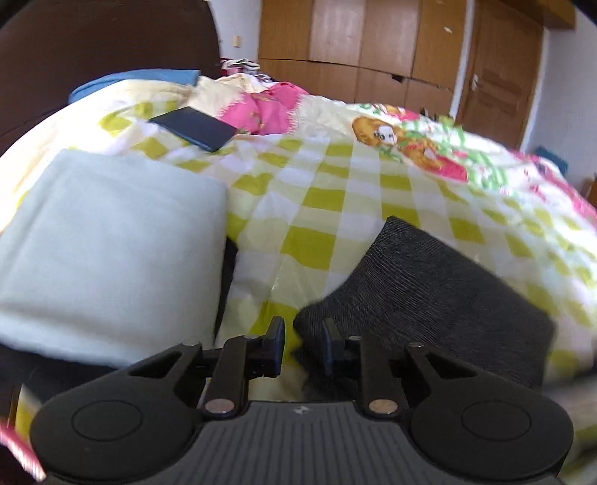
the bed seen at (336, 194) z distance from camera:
16 inches.
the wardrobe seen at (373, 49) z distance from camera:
65 inches.
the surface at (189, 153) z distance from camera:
18 inches.
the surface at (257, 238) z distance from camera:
12 inches.
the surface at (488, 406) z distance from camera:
2 inches.
